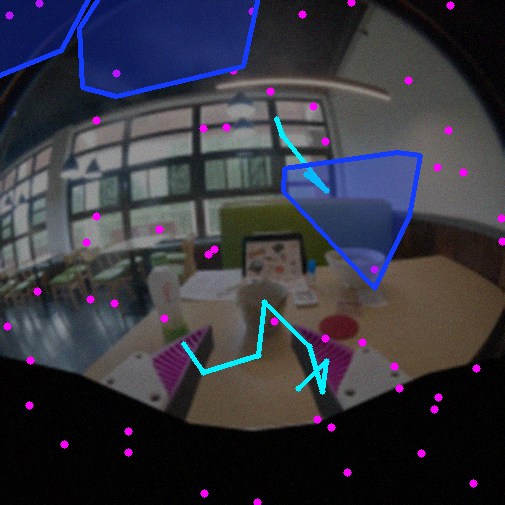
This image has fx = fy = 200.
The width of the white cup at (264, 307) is 8.9 cm.
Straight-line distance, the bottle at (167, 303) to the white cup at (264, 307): 17.9 cm.
